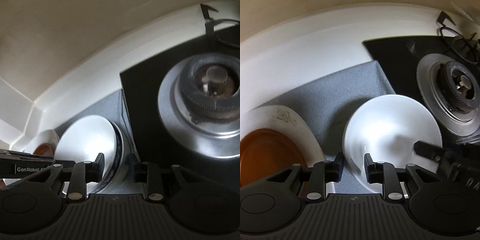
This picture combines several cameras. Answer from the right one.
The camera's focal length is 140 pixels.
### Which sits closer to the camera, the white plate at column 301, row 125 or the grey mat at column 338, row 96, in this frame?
the white plate

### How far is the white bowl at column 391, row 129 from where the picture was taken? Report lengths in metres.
0.176 metres

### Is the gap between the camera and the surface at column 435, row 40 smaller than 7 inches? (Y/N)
N

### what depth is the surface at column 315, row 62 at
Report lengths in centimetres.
24.6 centimetres

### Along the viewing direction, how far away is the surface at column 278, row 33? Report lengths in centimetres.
22.6 centimetres

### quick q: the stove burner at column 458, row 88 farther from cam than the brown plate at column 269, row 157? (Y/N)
Y

